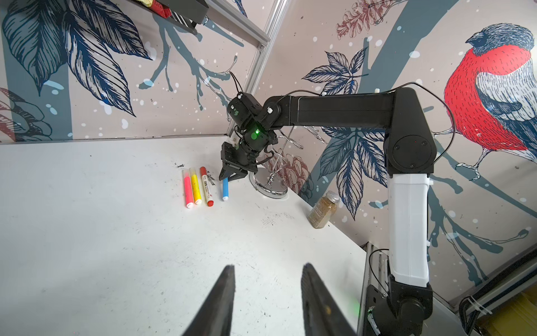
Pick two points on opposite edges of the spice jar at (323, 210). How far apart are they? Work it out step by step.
Real size ≈ 12.4 cm
Edge pixels: (312, 225), (336, 193)
Size in the image = √((336 − 312)² + (225 − 193)²) = 40 px
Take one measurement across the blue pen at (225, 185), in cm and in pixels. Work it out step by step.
Real size ≈ 5.7 cm
Edge pixels: (225, 178), (225, 200)
Size in the image = 200 − 178 = 22 px
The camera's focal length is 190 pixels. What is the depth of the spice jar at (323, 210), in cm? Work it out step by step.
Distance from the camera = focal length × real size / size in the image = 190 × 12.4 / 40 = 58.9 cm
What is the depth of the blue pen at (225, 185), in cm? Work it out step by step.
Distance from the camera = focal length × real size / size in the image = 190 × 5.7 / 22 = 49.2 cm
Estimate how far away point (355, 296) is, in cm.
45.6
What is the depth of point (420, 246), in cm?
31.5
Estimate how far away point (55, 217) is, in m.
0.304
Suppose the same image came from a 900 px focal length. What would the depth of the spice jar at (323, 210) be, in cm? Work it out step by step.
Distance from the camera = focal length × real size / size in the image = 900 × 12.4 / 40 = 279.0 cm
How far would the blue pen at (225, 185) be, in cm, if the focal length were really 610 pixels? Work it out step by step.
Distance from the camera = focal length × real size / size in the image = 610 × 5.7 / 22 = 158.0 cm
